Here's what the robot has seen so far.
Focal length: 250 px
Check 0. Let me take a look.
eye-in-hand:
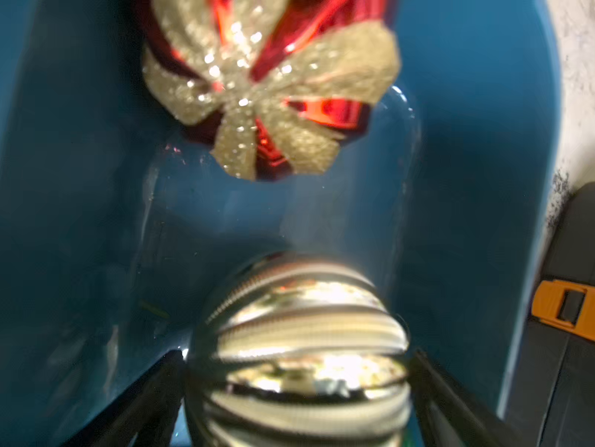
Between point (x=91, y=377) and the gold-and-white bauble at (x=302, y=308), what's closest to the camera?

The gold-and-white bauble at (x=302, y=308)

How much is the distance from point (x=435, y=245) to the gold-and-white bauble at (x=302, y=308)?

0.10 m

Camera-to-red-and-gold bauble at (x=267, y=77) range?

0.05 m

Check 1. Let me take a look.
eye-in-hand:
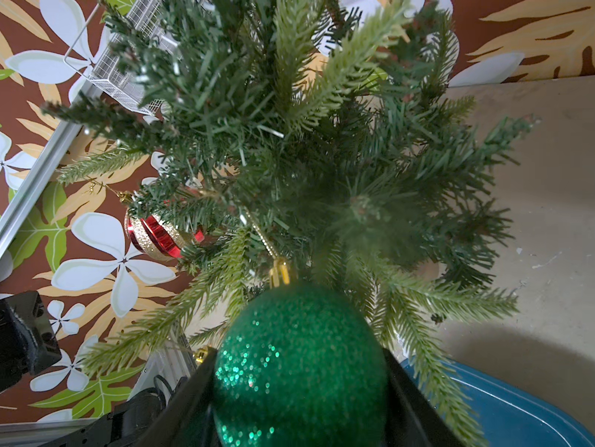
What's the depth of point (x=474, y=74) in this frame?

0.41 m

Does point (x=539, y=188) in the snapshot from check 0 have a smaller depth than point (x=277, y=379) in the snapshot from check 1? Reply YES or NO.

NO

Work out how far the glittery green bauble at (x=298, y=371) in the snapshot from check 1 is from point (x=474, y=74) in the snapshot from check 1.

0.53 m

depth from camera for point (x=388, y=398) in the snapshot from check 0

0.07 m

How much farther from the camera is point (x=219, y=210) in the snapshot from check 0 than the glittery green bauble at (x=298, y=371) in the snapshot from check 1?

0.05 m

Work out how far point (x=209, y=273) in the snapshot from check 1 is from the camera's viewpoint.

0.16 m

